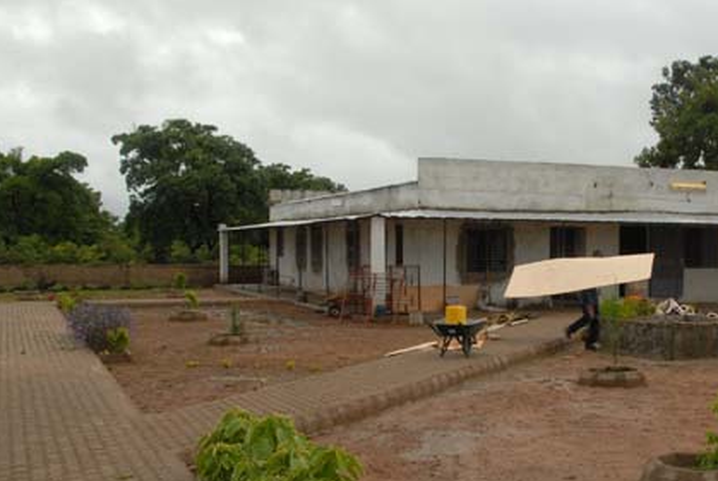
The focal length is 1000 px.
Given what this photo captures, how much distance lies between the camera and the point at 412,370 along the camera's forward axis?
12.5m

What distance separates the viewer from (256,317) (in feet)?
75.4

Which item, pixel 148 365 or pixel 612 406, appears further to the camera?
pixel 148 365

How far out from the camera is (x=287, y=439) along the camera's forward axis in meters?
5.70

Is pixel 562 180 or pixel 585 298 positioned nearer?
pixel 585 298

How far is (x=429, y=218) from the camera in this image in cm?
2088

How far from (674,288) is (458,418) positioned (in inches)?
617

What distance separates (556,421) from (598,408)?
3.28 ft

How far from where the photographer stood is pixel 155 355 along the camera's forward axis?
15732 mm

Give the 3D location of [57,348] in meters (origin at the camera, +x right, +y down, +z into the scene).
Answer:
(-4.47, 1.63, 15.59)

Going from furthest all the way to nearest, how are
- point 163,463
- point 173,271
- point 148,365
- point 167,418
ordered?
point 173,271 → point 148,365 → point 167,418 → point 163,463

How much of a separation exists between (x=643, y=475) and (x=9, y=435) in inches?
202

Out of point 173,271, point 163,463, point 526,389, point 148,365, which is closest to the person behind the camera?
point 163,463

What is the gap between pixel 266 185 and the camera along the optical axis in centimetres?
4225

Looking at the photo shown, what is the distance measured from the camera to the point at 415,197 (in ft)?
74.7

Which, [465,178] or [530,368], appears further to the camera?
[465,178]

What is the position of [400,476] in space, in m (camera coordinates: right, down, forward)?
(0.31, 1.77, 7.43)

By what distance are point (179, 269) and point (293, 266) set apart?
6922 mm

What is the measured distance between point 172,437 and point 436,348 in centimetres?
719

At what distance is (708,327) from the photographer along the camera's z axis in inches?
566

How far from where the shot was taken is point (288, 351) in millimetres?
15783

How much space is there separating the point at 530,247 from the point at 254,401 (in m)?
13.7

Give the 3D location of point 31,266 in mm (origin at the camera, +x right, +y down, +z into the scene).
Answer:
(-10999, 918, 35630)
